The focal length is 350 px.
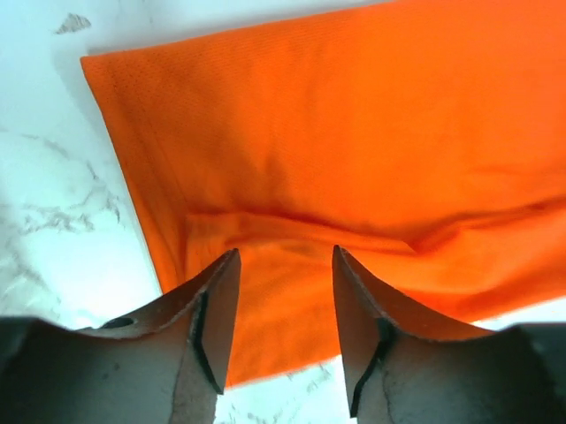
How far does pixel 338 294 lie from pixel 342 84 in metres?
0.092

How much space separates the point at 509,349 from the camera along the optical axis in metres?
0.036

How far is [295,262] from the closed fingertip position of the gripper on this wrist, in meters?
0.042

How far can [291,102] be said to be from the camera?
15.3cm

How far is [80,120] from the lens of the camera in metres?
0.137

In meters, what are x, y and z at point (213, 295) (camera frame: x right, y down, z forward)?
(-0.021, 0.023, 0.098)

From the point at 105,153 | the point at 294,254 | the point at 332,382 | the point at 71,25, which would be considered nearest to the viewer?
the point at 71,25

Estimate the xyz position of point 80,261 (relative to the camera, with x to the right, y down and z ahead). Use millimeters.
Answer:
(-98, 23, 162)

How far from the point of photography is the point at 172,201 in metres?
0.156

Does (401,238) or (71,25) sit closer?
(71,25)

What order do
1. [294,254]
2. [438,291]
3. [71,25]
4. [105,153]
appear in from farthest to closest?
[438,291]
[294,254]
[105,153]
[71,25]

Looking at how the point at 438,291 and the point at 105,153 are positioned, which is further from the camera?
the point at 438,291

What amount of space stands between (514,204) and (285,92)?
6.42 inches

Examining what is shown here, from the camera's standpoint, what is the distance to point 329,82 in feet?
0.502

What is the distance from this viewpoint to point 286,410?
0.833 ft

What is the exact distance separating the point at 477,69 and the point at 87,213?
0.651 feet

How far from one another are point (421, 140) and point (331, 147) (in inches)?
2.00

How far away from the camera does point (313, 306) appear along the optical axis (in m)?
0.209

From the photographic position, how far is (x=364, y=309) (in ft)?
0.285

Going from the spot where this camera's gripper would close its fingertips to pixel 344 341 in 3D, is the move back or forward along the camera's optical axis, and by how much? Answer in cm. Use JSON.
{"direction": "back", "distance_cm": 3.1}

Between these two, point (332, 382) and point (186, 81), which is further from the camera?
point (332, 382)

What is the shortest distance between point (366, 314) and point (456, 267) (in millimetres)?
152

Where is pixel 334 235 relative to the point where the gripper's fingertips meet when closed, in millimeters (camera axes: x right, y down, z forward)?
(27, -7, 37)

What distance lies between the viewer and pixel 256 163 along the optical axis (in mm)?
161

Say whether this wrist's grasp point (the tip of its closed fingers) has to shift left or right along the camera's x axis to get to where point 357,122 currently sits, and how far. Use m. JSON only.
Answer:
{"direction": "right", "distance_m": 0.035}

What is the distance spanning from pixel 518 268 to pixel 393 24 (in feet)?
0.630

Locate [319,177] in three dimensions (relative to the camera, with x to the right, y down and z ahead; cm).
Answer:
(1.6, -1.8, 17.3)
